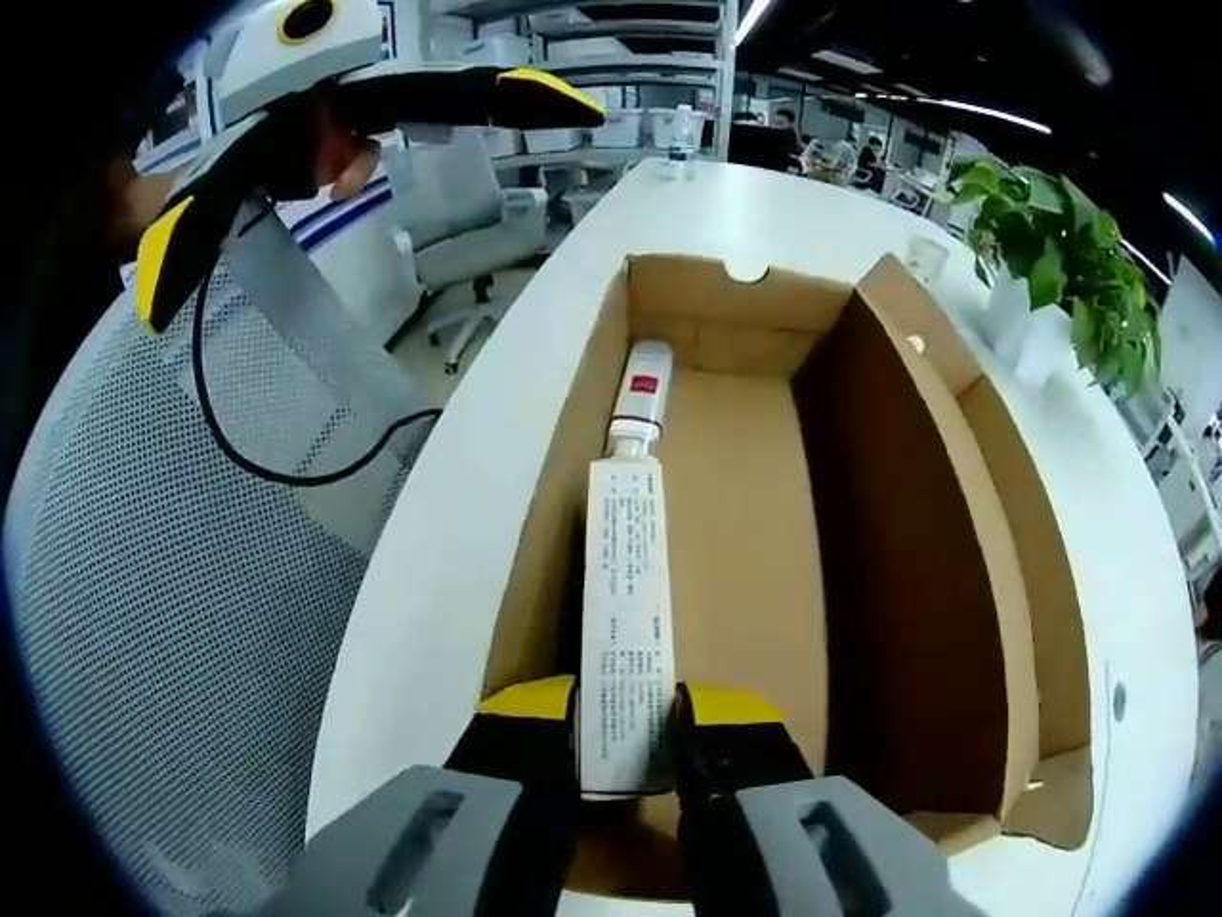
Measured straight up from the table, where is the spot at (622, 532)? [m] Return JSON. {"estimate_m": 0.063}
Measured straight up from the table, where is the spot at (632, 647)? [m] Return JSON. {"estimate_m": 0.062}
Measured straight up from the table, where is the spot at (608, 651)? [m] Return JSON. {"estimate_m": 0.063}
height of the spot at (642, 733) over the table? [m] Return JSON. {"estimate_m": 0.066}
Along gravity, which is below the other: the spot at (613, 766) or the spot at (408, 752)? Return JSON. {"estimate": "spot at (408, 752)"}
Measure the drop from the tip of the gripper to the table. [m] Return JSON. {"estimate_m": 0.048}
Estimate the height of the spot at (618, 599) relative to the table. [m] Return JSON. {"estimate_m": 0.062}
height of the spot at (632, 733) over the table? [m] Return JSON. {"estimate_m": 0.066}
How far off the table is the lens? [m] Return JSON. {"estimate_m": 0.184}
